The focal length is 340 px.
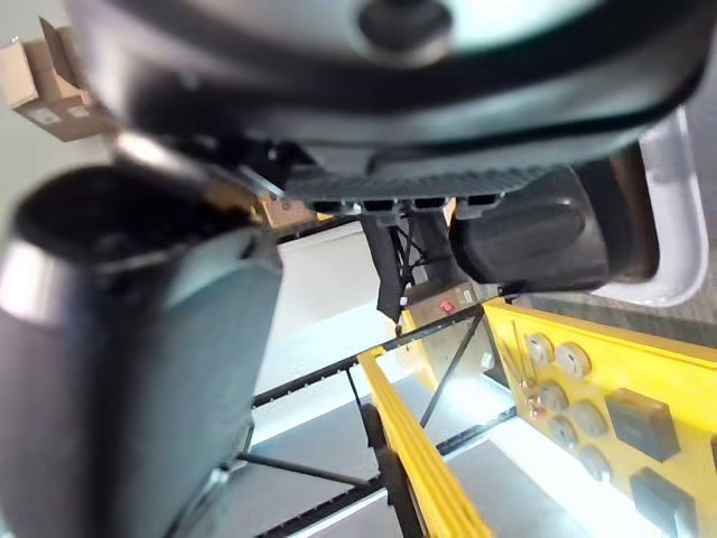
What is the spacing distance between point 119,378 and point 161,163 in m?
0.031

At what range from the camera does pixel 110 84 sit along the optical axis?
0.147 feet

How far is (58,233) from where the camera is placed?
38 millimetres

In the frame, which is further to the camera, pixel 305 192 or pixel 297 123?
pixel 305 192

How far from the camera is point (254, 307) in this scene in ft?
0.213

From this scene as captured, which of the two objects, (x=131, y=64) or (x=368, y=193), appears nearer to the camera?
(x=131, y=64)

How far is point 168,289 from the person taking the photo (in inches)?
1.71

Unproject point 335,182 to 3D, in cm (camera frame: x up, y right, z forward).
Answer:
(1.9, -0.6, 6.7)

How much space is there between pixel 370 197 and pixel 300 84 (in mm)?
38

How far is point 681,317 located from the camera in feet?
2.437

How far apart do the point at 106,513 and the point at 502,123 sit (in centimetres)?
7.9

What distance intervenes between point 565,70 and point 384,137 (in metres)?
0.025

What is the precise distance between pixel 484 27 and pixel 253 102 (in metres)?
0.030

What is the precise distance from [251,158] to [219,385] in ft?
0.130

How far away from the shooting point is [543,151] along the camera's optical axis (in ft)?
0.186

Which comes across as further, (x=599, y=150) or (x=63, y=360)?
(x=599, y=150)

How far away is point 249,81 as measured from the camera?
4.2 cm

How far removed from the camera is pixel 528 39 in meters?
0.041

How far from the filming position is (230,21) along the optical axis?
0.039m

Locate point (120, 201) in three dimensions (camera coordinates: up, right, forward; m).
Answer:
(0.010, -0.033, 0.046)

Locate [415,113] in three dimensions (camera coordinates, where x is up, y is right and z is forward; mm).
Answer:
(22, 7, 46)
